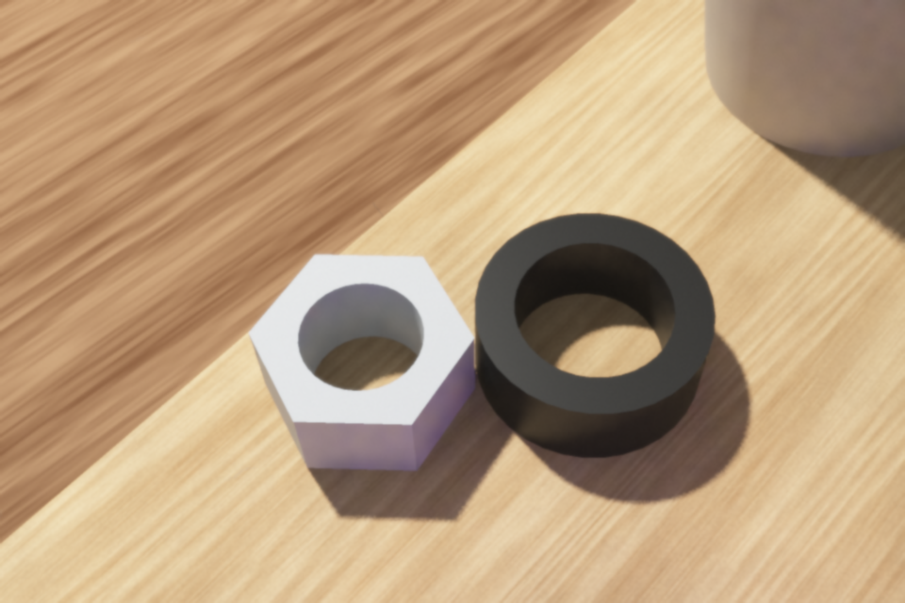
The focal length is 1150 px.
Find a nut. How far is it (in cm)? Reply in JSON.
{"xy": [345, 315], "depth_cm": 24.1}
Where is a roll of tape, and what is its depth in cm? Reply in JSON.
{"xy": [611, 272], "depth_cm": 24.6}
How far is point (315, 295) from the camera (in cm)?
23.1
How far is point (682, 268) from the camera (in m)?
0.23
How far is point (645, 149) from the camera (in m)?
0.28
